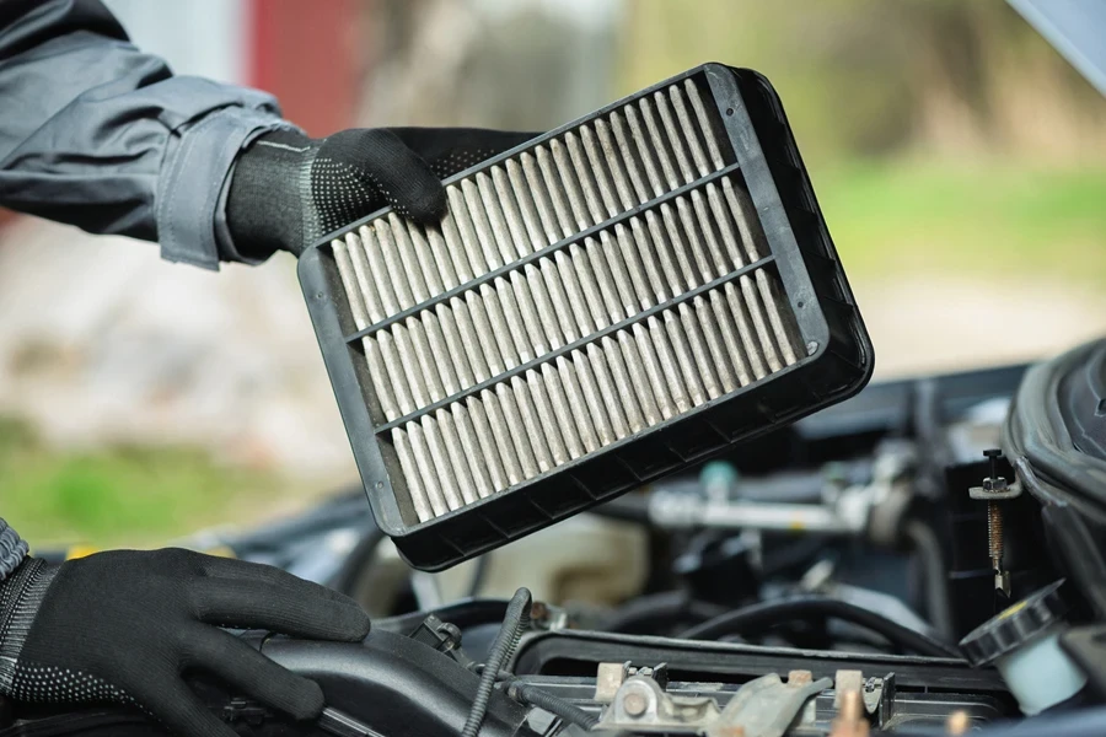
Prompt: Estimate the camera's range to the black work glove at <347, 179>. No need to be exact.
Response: ~999 millimeters

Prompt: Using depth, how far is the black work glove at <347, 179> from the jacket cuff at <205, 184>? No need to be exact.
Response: ~101 millimeters

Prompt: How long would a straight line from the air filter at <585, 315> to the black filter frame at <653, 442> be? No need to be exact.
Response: ~75 millimeters

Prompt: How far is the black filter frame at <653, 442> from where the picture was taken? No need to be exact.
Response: ~918 millimeters

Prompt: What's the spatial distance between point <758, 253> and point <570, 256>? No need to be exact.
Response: ~99 millimeters

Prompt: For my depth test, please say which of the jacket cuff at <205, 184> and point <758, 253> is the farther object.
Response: The jacket cuff at <205, 184>

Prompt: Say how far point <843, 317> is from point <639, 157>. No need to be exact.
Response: ~136 millimeters

